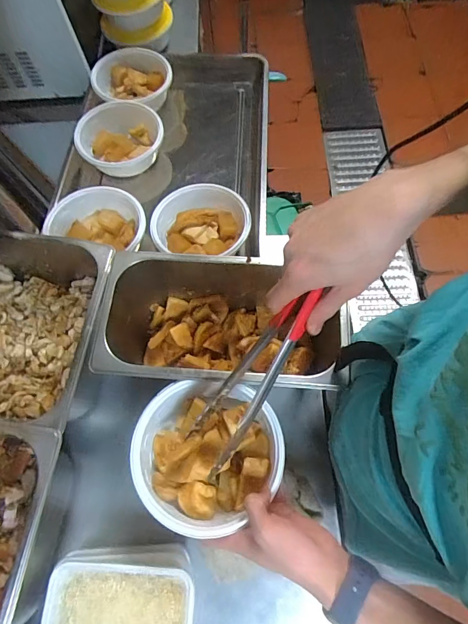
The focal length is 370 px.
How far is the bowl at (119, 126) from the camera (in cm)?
73.5
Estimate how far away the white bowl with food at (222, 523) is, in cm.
44.0
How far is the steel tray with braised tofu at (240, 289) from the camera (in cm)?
53.7
